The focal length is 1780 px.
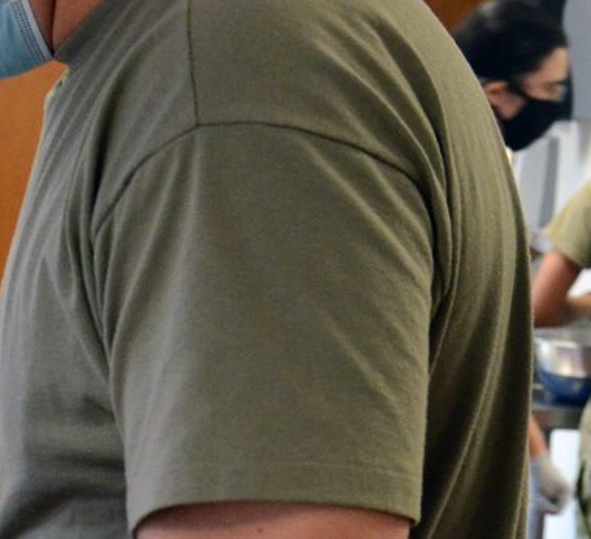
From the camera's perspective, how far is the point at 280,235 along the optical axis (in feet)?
2.66

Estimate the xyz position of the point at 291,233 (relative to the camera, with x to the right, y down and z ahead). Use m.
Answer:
(0.00, -0.02, 0.81)

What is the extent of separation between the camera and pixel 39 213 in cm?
97

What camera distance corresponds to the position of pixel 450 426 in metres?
0.96

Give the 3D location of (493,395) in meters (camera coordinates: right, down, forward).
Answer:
(0.11, 0.07, 1.01)

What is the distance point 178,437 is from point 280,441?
0.16 feet

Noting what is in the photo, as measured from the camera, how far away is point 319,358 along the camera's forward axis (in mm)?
802

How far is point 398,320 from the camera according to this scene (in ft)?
2.72

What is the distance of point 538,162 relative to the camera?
17.4 feet

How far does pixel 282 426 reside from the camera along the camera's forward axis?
791mm

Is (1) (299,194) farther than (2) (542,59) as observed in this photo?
No

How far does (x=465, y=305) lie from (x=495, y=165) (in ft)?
0.35

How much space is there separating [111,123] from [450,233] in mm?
179

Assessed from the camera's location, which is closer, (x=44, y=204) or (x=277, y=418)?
(x=277, y=418)

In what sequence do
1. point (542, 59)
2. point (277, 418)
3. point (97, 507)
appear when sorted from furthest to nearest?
1. point (542, 59)
2. point (97, 507)
3. point (277, 418)

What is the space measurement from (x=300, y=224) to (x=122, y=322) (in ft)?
0.33

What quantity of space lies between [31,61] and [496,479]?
0.40 meters

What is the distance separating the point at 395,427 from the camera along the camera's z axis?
0.81 metres

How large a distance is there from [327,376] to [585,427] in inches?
118

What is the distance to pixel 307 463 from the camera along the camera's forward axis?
0.79 m

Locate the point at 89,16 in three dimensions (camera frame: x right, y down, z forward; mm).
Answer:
(-117, -144, 1012)

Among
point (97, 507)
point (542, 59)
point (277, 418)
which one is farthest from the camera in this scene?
point (542, 59)
